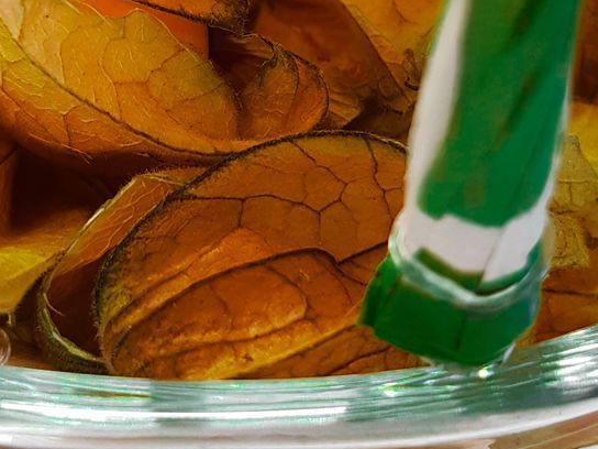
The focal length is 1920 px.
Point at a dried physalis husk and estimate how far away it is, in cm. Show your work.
Location: (257, 266)
Opposite edges: (102, 357), (403, 174)
Apparent span = sqrt((403 - 102)^2 + (357 - 174)^2) = 352 px
Actual span ≈ 3.5 cm
Distance = focal length * actual span / apparent span = 1920 * 3.5 / 352 = 19.1 cm
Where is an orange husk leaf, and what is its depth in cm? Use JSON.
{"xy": [111, 76], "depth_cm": 19.5}
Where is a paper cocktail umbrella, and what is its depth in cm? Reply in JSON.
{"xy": [509, 19], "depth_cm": 14.9}
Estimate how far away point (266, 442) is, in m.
0.176
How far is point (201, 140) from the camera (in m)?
0.199
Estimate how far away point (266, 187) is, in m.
0.193
